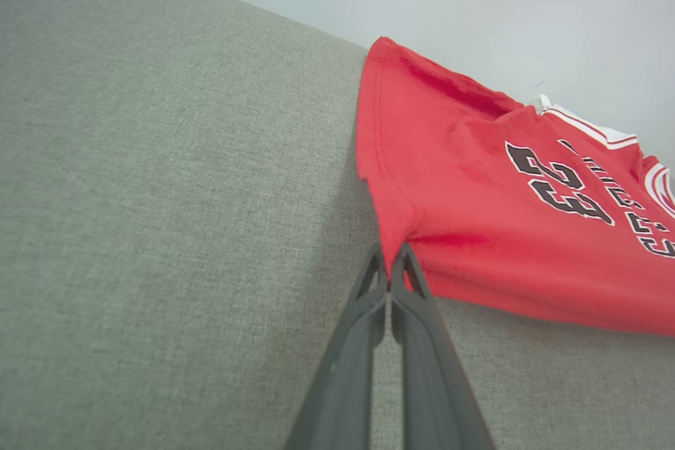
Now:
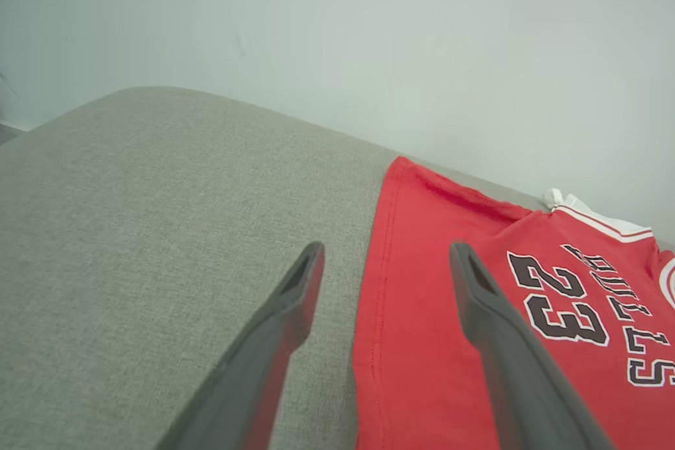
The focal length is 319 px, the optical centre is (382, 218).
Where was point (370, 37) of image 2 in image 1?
out of view
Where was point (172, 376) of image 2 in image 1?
[75, 381]
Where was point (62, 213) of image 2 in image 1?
out of view
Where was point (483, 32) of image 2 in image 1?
out of view
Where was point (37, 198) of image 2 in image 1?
out of view
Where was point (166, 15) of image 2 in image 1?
out of view
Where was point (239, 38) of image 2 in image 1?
out of view
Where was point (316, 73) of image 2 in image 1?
out of view
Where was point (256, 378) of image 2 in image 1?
on the gripper
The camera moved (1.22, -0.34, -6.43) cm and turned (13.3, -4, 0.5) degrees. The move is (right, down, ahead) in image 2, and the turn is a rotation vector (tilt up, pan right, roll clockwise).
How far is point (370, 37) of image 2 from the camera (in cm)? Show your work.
Match in image 1: out of view, so can't triangulate
Estimated depth ≈ 49.3 cm
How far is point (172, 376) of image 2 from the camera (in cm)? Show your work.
Match in image 1: (75, 381)
Lens distortion: too large to triangulate
Estimated depth ≈ 15.2 cm
